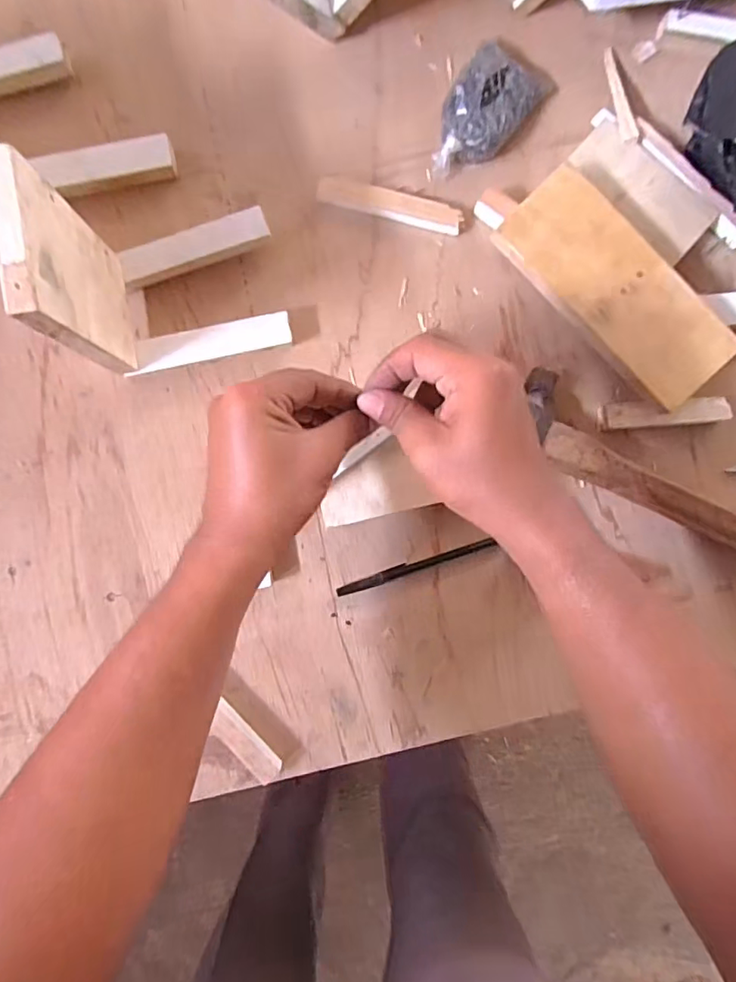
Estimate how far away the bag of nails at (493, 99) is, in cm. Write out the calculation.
Endpoints: (525, 58), (436, 171)
Physical size ≈ 12.2 cm
Size in the image = √((525 - 436)² + (171 - 58)²) = 144 px
Focal length ≈ 540 px
Depth = focal length × physical size / size in the image = 540 × 12.2 / 144 = 45.8 cm
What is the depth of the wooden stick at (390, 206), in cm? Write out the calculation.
Endpoints: (317, 185), (464, 223)
Physical size ≈ 13.0 cm
Size in the image = √((464 - 317)² + (223 - 185)²) = 152 px
Depth = focal length × physical size / size in the image = 540 × 13.0 / 152 = 46.2 cm
